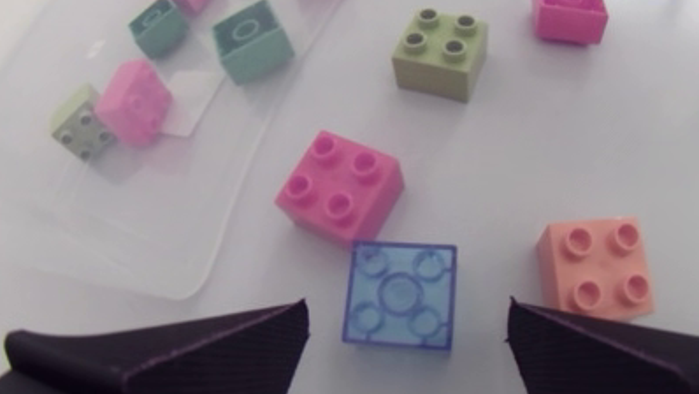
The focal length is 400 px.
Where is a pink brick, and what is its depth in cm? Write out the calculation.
Position in the image: (343, 187)
Edges: (316, 233), (366, 146)
Size in pixels = sqrt((366 - 316)^2 + (233 - 146)^2) = 100 px
True size ≈ 3.2 cm
Depth = focal length * true size / size in pixels = 400 * 3.2 / 100 = 12.8 cm
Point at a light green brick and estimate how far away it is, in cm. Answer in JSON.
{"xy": [81, 132], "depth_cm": 15.6}
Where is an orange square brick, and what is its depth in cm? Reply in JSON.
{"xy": [589, 252], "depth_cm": 10.5}
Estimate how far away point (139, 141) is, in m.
0.166
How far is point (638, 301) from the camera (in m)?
0.099
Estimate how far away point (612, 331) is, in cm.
6.4
